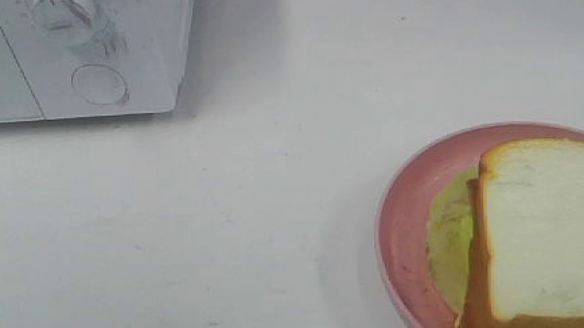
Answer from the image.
In camera coordinates, the round button at <98, 84> has a depth of 47.6 centimetres.
The real width of the round button at <98, 84> is roughly 3.5 centimetres.
